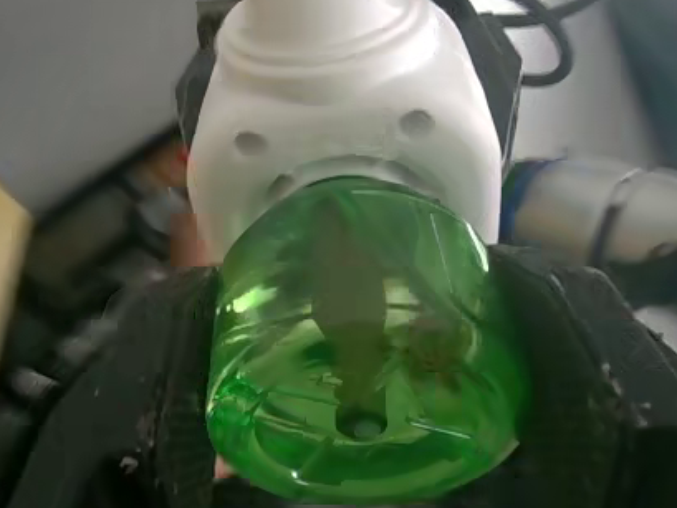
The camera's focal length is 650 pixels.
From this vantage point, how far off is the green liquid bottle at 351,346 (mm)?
81 millimetres
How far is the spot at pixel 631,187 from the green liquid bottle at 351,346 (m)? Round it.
0.26 metres
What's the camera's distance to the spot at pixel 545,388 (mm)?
81 millimetres
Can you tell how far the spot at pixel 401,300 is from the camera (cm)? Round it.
8 centimetres
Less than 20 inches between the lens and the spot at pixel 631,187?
yes
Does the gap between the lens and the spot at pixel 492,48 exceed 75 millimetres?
yes
